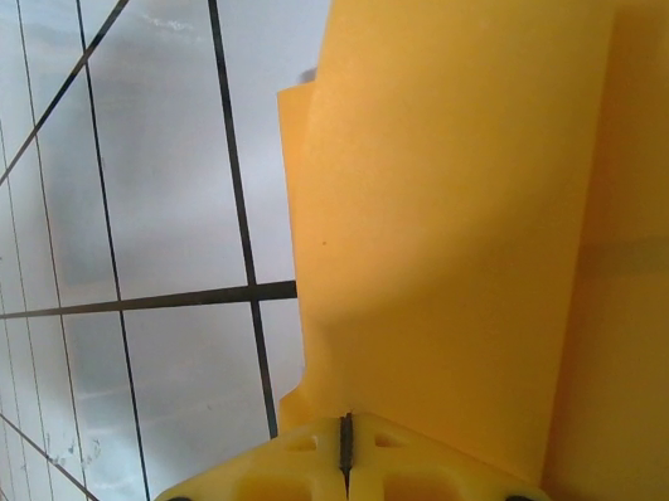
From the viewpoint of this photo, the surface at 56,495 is 333 mm away.
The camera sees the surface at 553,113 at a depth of 60 mm.
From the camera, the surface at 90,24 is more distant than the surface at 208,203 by 57 mm.
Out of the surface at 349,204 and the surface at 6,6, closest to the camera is the surface at 349,204.
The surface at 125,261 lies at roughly 187 mm from the camera.
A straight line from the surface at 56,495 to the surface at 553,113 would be 394 mm long.
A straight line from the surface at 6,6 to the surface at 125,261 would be 218 mm long.
